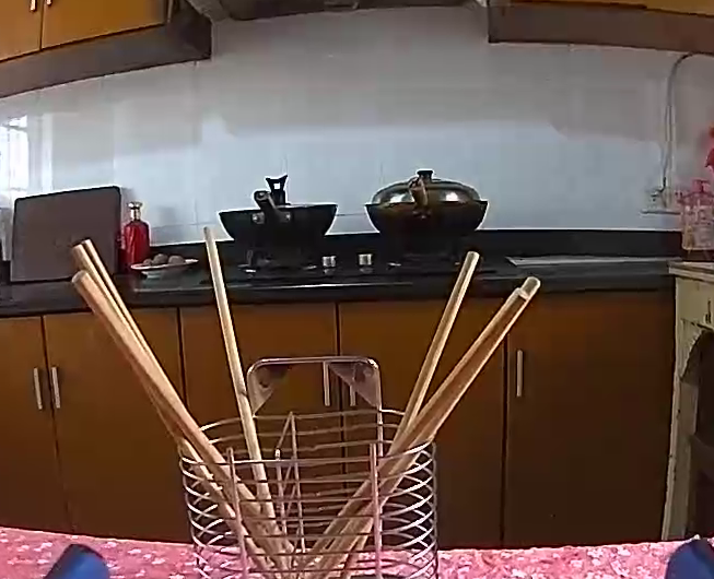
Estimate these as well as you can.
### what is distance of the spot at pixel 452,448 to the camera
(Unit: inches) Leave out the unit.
59.5

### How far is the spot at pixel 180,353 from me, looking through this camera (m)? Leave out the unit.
1.544

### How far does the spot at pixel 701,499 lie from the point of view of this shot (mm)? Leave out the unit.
1222

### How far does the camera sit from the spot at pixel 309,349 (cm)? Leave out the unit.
151.7

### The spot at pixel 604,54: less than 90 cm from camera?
No.

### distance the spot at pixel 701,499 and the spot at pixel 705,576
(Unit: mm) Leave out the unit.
1370

